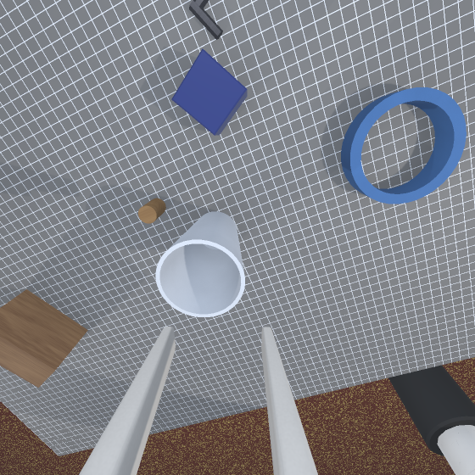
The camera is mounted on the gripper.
**Lining up with the cube at pixel (209, 93) — what's the left/right and up/down move for the gripper, in mm? Reply in plain English.**
It needs 14mm left and 115mm up.

**what's the forward distance to the block at pixel (35, 338) from the fingertips along the gripper's pointing direction
In mm, please. Reply in plain English.**
139mm or so.

**Compute the x-y correction (end-effector frame, no approach) needed to point the gripper at the cylinder at pixel (152, 210). In mm, please. Reply in plain English.**
The offset is 74mm left and 20mm up.

**Find the left/right offset of the cup at pixel (203, 268) relative to the tips of the gripper. In mm, please. Reply in plain English.**
From here, 26mm left.

**How far does the TCP still need to travel forward to reach the level of the cylinder at pixel (152, 210), in mm? Reply in plain English.**
145mm in the pointing direction.

**fingertips to the roll of tape at pixel (441, 153) under 300mm? Reply YES or NO.**
YES

**How far forward until the jaws are level with the cube at pixel (209, 93), in mm? Reply in plain English.**
129mm along the approach axis.

**Lateral shift needed to align the end effector with the block at pixel (35, 338), in mm? Reply in plain English.**
Approximately 221mm left.

